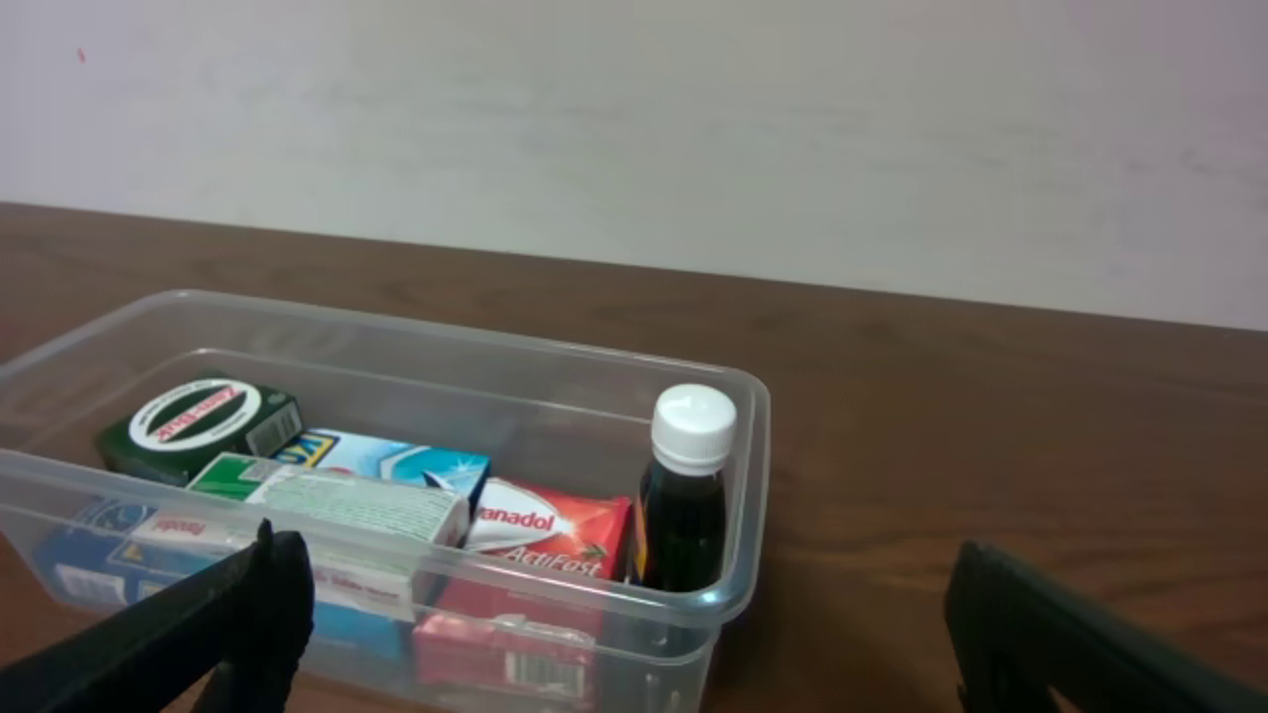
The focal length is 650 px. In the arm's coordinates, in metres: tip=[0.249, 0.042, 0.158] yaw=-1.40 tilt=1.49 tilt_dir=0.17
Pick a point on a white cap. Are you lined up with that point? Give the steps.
White cap: at (694, 422)
Going straight down, the gripper lands: below the image
Offset right in the image ~ 0.023 m
Offset up in the image ~ 0.119 m
Image right, in the arm's axes = (cos(yaw), sin(yaw)) = (cos(-1.40), sin(-1.40)) = (0.170, -0.985)
Image up, in the arm's axes = (-sin(yaw), cos(yaw)) = (0.985, 0.170)
Move = offset right * image right + offset up * image up = 0.023 * (0.170, -0.985) + 0.119 * (0.985, 0.170) = (0.121, -0.002) m
Target = tip + move = (0.249, 0.042) + (0.121, -0.002) = (0.370, 0.040) m
Distance to move = sqrt(0.121**2 + (-0.002)**2) = 0.121 m
Lined up (within 0.02 m)? 0.121 >= 0.02, so no
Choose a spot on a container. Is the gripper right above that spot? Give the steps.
Container: at (539, 403)
Going straight down, the gripper lands: below the image
Offset right in the image ~ -0.047 m
Offset up in the image ~ 0.206 m
Image right, in the arm's axes = (cos(yaw), sin(yaw)) = (cos(-1.40), sin(-1.40)) = (0.170, -0.985)
Image up, in the arm's axes = (-sin(yaw), cos(yaw)) = (0.985, 0.170)
Move = offset right * image right + offset up * image up = -0.047 * (0.170, -0.985) + 0.206 * (0.985, 0.170) = (0.195, 0.081) m
Target = tip + move = (0.249, 0.042) + (0.195, 0.081) = (0.444, 0.123) m
Distance to move = sqrt(0.195**2 + 0.081**2) = 0.211 m
Lined up (within 0.02 m)? 0.211 >= 0.02, so no
